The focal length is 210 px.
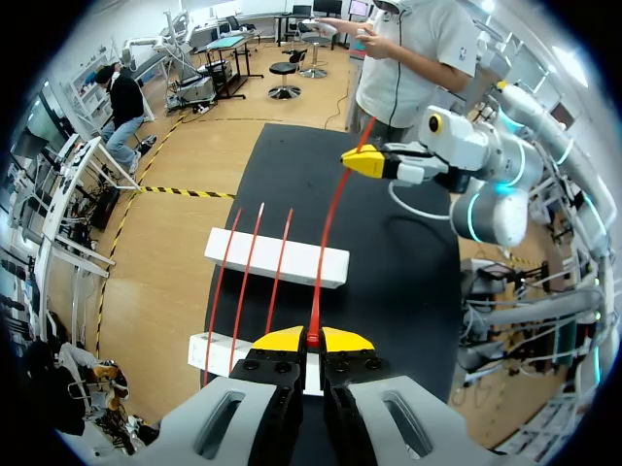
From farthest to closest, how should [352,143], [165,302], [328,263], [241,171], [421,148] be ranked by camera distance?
[241,171]
[165,302]
[352,143]
[328,263]
[421,148]

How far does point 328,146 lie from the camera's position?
62.7 centimetres

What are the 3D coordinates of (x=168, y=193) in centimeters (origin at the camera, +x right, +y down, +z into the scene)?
(-122.3, -38.7, 136.2)

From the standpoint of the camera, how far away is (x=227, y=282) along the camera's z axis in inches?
17.91

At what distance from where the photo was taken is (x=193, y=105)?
1.722m

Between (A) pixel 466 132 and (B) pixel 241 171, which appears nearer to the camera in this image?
(A) pixel 466 132

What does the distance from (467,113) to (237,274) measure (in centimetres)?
271.2

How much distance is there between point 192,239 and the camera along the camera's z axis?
1.256 metres

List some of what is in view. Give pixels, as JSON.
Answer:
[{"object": "thin red tape", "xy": [328, 228]}]

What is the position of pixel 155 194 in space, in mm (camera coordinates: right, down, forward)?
(-1378, -393, 1352)

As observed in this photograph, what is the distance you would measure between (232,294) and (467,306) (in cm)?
130.6

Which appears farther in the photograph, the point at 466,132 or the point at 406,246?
the point at 406,246

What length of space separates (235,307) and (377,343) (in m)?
0.346

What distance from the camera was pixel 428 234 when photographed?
545 millimetres

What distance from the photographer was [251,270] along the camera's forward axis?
39.1 centimetres

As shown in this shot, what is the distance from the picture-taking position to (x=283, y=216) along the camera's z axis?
1.724 ft

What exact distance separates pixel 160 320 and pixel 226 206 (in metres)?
0.963

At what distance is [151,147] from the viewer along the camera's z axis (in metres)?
1.543
